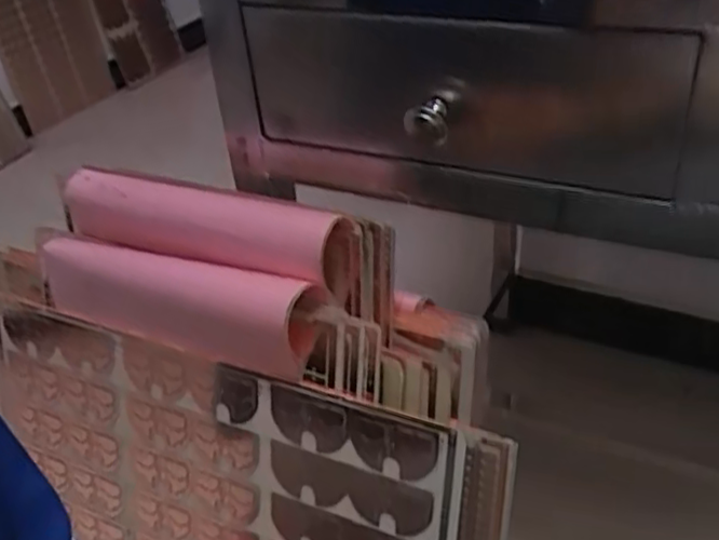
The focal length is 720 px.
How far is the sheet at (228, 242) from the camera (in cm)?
48.0
